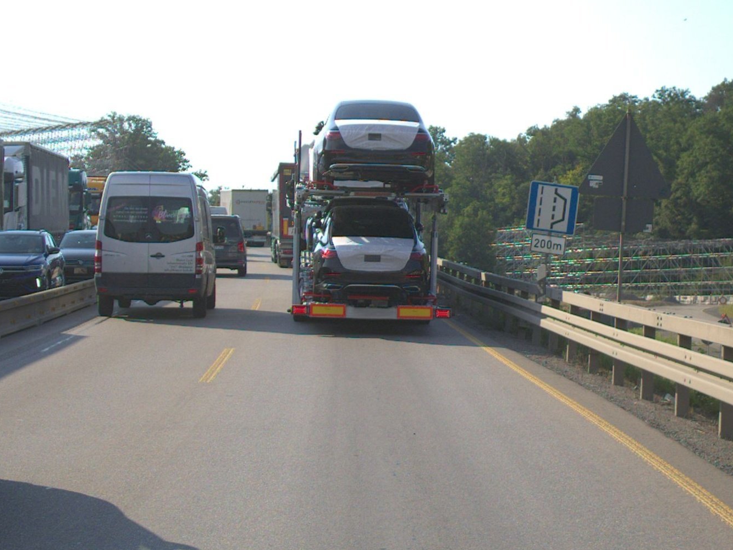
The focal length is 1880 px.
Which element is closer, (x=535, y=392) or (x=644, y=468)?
(x=644, y=468)

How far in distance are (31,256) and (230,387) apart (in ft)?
68.1

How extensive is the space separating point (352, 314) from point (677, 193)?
741 centimetres

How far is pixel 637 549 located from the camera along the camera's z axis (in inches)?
378

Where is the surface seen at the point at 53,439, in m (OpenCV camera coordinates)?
(-2.39, 1.25, 14.41)

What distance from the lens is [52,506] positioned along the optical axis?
10884 millimetres

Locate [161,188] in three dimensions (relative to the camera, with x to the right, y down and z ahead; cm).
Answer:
(-358, -150, 3290)

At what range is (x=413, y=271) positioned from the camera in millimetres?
29210

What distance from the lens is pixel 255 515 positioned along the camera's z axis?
34.9ft

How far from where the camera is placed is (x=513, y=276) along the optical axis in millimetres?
35252

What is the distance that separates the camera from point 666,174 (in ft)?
77.1

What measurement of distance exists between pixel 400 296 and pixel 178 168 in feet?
16.1

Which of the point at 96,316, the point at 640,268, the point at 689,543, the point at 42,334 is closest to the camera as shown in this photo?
the point at 689,543

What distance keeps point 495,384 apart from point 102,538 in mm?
11019

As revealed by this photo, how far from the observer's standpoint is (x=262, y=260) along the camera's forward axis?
197 ft

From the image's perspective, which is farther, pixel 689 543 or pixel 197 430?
pixel 197 430

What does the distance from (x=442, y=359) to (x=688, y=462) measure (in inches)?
443

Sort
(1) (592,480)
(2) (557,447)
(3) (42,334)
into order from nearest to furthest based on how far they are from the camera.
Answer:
(1) (592,480)
(2) (557,447)
(3) (42,334)

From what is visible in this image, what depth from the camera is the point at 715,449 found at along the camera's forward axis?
14488mm

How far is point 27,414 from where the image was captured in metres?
16.4

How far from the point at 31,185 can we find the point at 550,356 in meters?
30.6

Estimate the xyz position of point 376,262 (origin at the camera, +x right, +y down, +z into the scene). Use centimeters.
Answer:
(15, -19, 2921)

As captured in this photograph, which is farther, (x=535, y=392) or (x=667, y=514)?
(x=535, y=392)
